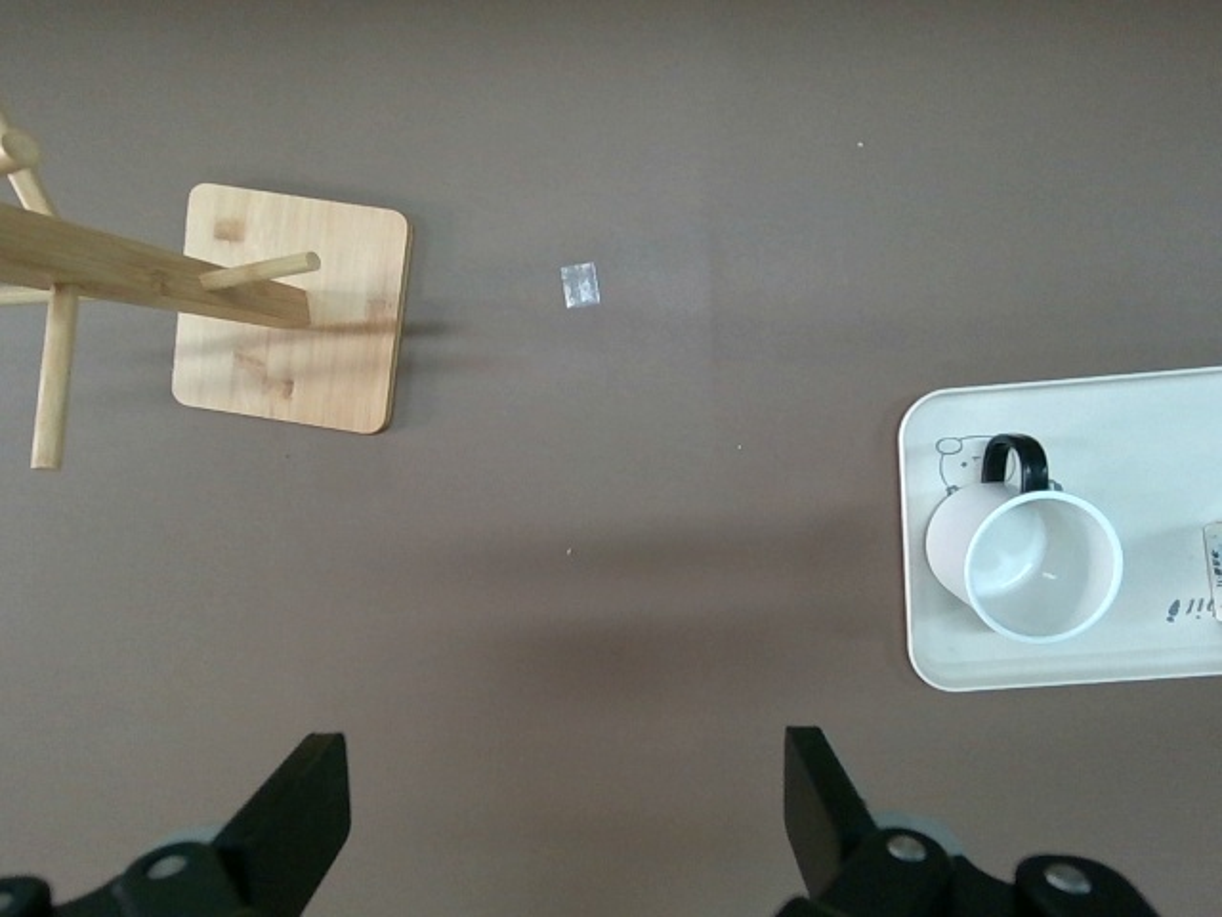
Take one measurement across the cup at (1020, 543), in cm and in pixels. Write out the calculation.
True size ~ 11.5 cm
Edge pixels: (964, 487), (1096, 619)
Size in pixels = sqrt((1096 - 964)**2 + (619 - 487)**2) = 187 px
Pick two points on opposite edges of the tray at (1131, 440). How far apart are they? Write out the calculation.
True size ~ 22.2 cm
Edge pixels: (1056, 380), (1075, 683)
Size in pixels = sqrt((1075 - 1056)**2 + (683 - 380)**2) = 304 px
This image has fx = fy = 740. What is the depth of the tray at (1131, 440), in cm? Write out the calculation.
Depth = focal length * true size / size in pixels = 740 * 22.2 / 304 = 54.0 cm
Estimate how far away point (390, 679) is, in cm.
56.2
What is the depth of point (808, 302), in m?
0.523
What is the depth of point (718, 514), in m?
0.540
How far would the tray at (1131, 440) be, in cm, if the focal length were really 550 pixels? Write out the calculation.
Depth = focal length * true size / size in pixels = 550 * 22.2 / 304 = 40.2 cm
